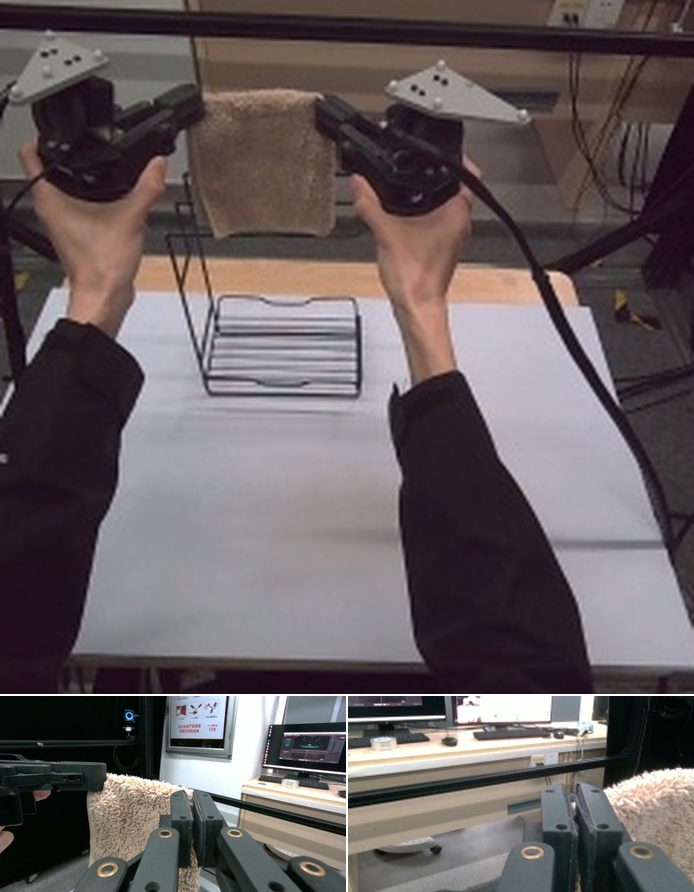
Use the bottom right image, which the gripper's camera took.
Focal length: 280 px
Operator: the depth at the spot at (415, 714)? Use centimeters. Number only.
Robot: 154.6
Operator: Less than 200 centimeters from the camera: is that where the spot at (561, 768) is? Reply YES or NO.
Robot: YES.
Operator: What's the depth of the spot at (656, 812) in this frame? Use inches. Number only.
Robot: 5.9
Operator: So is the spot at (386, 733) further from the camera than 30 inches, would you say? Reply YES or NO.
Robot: YES.
